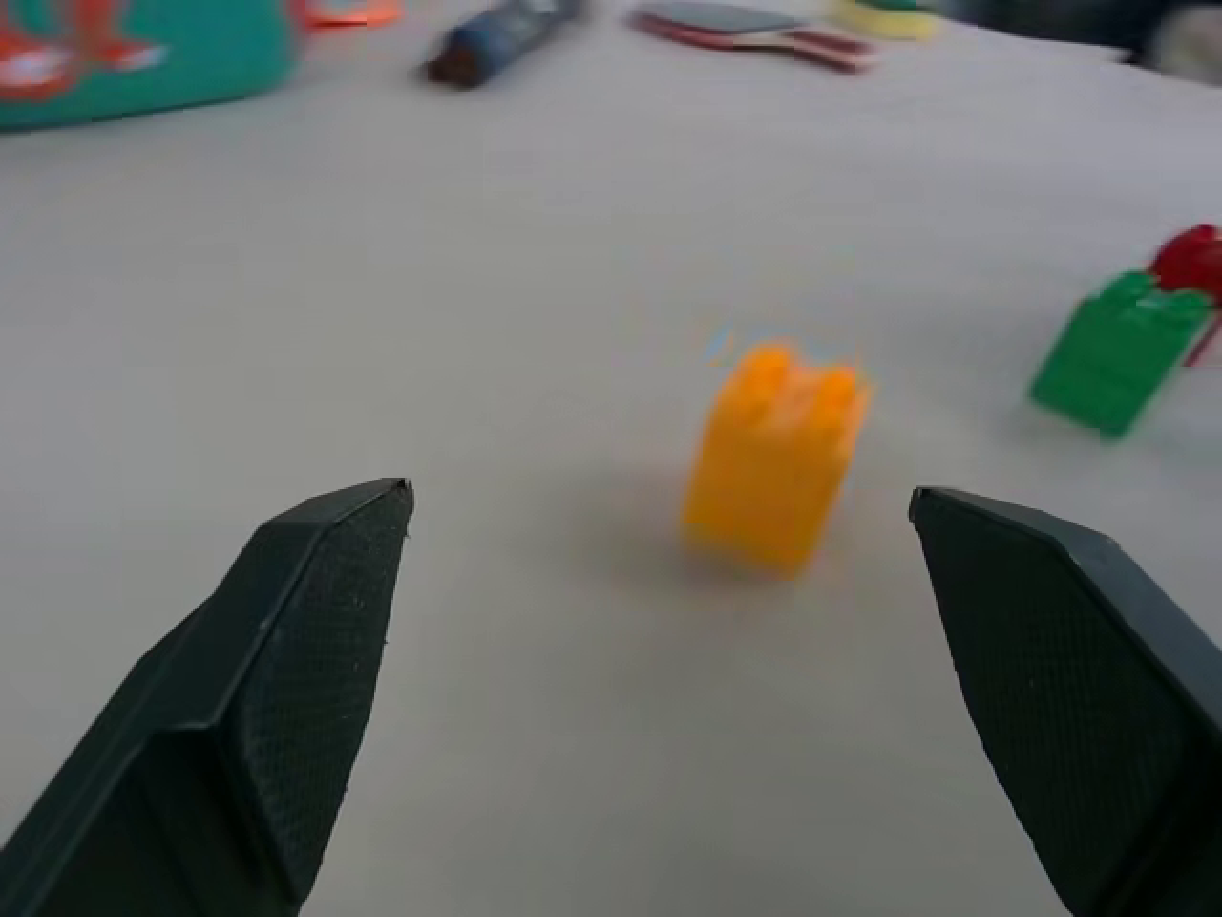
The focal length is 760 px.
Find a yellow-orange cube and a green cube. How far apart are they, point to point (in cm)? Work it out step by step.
Yellow-orange cube: pixel (787, 419), depth ≈ 15.8 cm
Green cube: pixel (1131, 333), depth ≈ 21.2 cm
Offset in the image plane ≈ 11.5 cm
Depth offset = 21.2 − 15.8 = 5.4 cm
Distance = √(offset in the image plane² + depth offset²) = √(11.5² + 5.4²) = 12.7 cm
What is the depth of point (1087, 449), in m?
0.22
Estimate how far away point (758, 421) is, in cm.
15.8
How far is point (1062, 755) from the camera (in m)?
0.07
